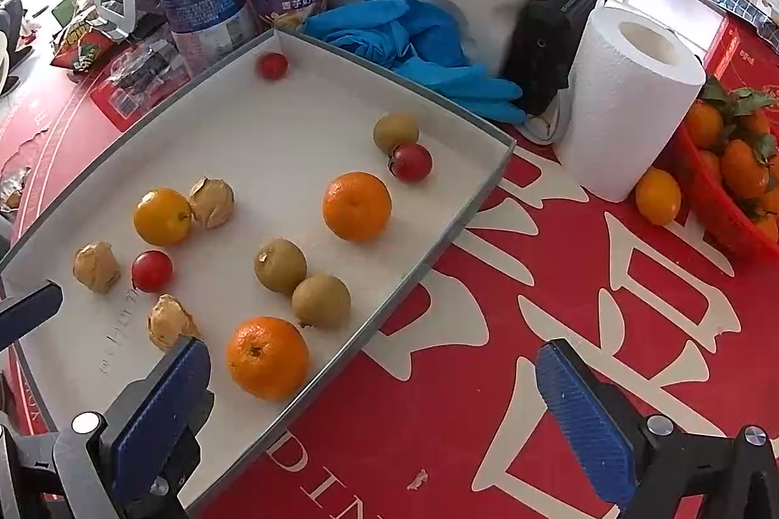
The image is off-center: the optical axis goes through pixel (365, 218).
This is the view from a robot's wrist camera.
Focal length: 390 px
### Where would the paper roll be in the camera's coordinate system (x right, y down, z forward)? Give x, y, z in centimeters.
(13.6, -7.4, 15.6)

